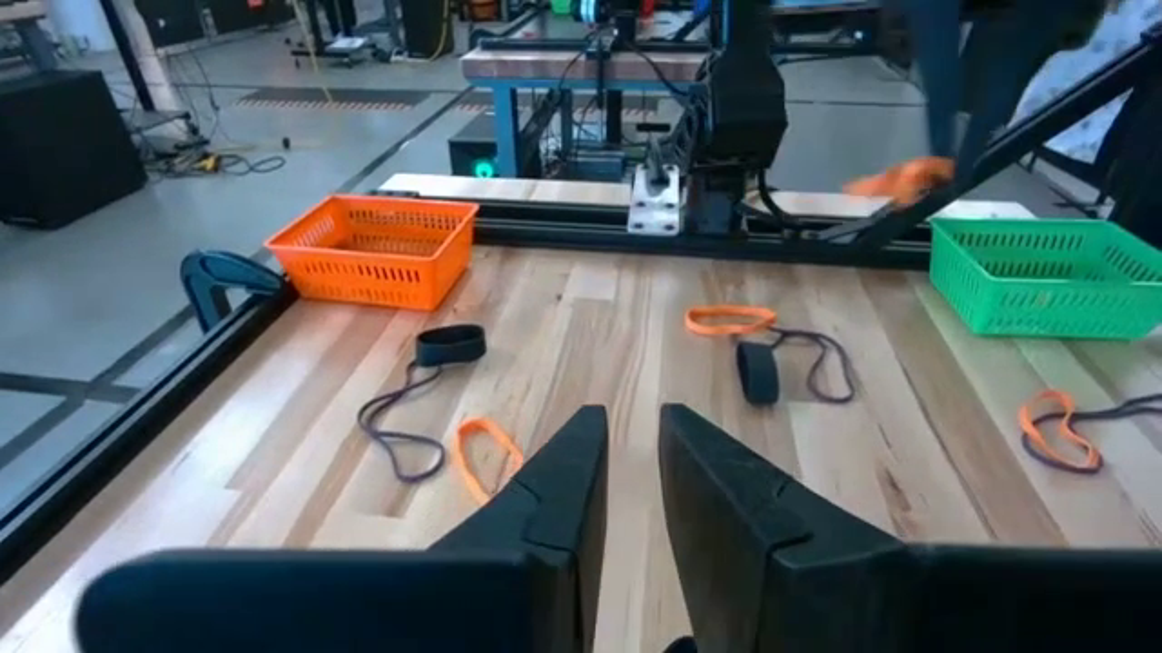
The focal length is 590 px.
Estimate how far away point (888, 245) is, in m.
0.547
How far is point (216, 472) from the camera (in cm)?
35.3
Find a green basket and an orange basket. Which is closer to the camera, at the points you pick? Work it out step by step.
Green basket: pixel (1046, 292), depth: about 42.7 cm
Orange basket: pixel (389, 234), depth: about 57.5 cm
Depths: 42.7 < 57.5
Answer: green basket
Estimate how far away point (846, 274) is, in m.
0.541
